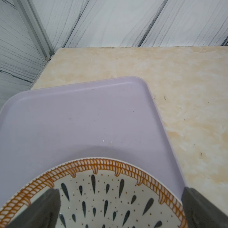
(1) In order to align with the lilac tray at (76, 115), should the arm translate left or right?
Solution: Looks like left.
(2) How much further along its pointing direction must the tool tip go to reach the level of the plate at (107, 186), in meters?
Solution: About 0.036 meters, forward only.
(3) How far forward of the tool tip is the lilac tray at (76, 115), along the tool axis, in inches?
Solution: Roughly 5.4 inches ahead of the tips.
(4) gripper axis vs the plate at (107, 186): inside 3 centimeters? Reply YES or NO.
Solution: NO
